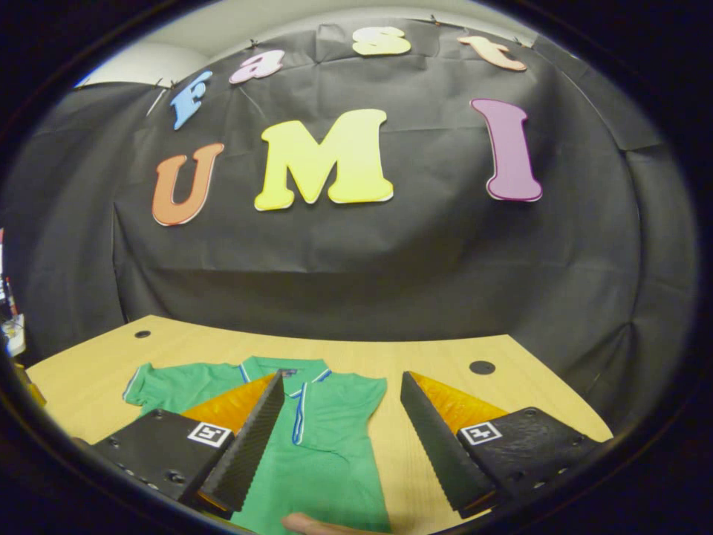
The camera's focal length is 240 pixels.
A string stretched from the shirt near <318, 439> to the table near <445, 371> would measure 0.28 meters.
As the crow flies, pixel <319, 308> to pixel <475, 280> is 0.38 meters.
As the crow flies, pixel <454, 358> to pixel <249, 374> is 0.41 meters.
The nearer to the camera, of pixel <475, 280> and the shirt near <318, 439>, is the shirt near <318, 439>.
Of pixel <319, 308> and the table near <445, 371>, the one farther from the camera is pixel <319, 308>.
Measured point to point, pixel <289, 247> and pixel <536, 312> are 0.65 meters apart.
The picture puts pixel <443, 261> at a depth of 0.50 meters.
